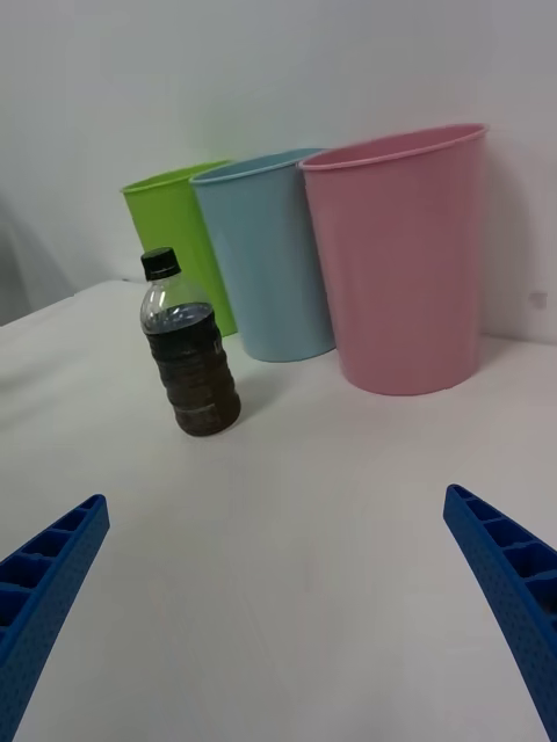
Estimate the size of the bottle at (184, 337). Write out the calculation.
True span: about 18.3 cm
Opposite edges: (152, 250), (219, 431)
Span in the image = sqrt((219 - 152)^2 + (431 - 250)^2) = 193 px
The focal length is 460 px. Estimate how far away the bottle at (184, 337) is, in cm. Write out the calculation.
Depth = focal length * true span / span in the image = 460 * 18.3 / 193 = 43.6 cm
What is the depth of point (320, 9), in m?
0.470
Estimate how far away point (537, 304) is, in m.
0.468
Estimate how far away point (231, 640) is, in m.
0.273
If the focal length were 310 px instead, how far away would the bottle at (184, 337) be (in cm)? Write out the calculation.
Depth = focal length * true span / span in the image = 310 * 18.3 / 193 = 29.4 cm
